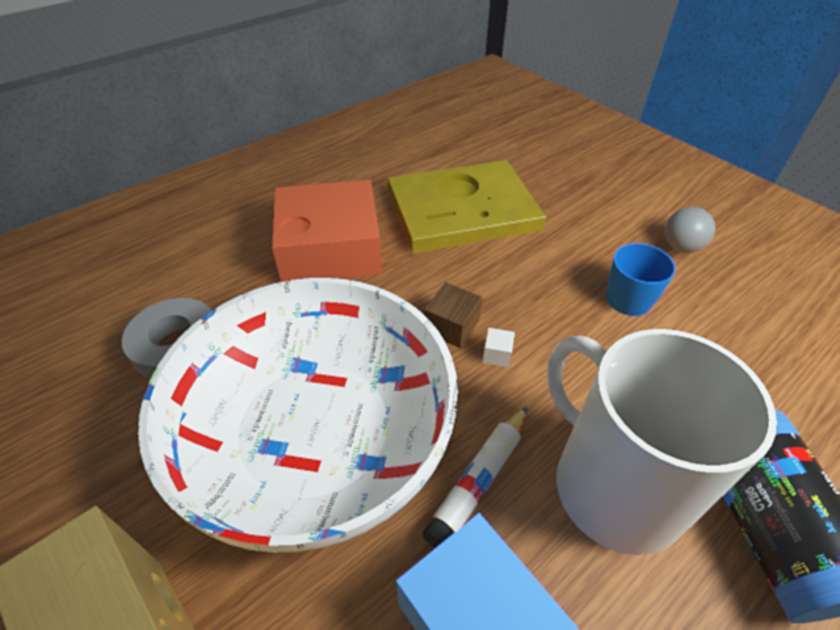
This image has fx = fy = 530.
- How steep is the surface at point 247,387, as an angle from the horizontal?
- ~25°
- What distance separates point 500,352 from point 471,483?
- ~10.9 centimetres
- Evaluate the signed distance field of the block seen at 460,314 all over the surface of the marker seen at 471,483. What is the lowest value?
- ~7.4 centimetres
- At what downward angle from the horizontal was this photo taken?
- ~48°
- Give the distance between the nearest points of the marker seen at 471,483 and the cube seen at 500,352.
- ~4.2 centimetres
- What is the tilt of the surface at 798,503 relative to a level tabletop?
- ~23°
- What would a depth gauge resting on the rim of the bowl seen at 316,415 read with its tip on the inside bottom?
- ~5.0 centimetres
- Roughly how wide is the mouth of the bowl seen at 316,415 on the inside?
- ~19.1 centimetres
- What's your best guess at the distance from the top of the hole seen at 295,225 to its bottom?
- ~0.4 centimetres
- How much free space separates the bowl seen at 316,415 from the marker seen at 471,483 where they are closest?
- ~2.1 centimetres
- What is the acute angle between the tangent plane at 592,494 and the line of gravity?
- ~0°
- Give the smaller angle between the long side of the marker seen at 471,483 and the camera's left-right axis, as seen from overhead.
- ~54°
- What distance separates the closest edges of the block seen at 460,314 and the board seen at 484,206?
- ~7.3 centimetres
